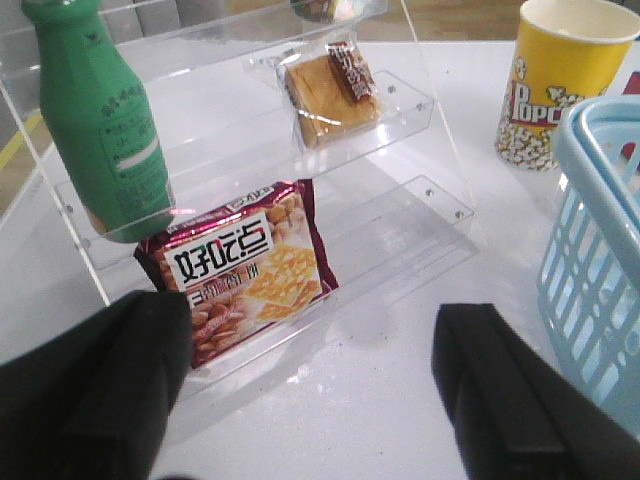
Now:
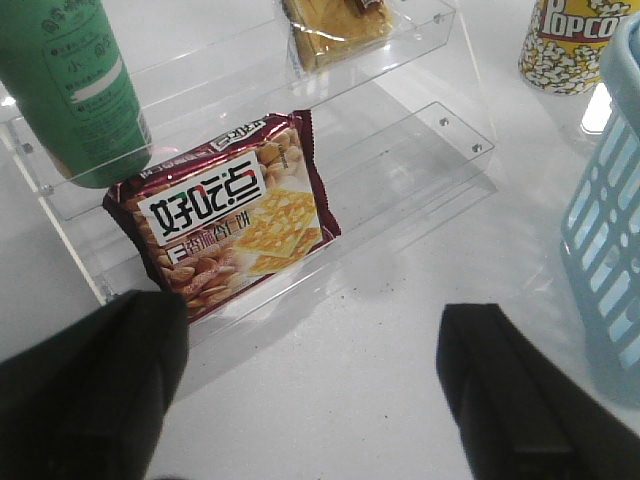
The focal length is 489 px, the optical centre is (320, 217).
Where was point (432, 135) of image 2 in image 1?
[419, 203]
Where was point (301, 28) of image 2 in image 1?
[305, 114]
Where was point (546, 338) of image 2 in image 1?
hidden
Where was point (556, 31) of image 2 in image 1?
[524, 117]
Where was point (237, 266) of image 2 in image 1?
[245, 313]
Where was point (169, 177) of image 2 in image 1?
[192, 232]
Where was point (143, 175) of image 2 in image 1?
[169, 231]
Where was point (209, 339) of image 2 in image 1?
[218, 383]
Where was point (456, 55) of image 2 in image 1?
[440, 136]
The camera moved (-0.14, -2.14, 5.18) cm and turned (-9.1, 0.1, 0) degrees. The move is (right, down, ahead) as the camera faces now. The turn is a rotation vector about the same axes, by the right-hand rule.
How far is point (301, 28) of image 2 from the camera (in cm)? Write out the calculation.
Same point in image 1: (305, 114)
Lens distortion: small
Without the rotation = (305, 114) rotated by (9.1, -0.1, 0) degrees = (303, 29)
Shift in x = 303 − 301 = 2 px, too small to triangulate
Depth by eye ≈ 35.8 cm
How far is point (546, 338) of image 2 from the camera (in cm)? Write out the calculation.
Same point in image 1: hidden, so can't triangulate
Depth by eye ≈ 37.5 cm
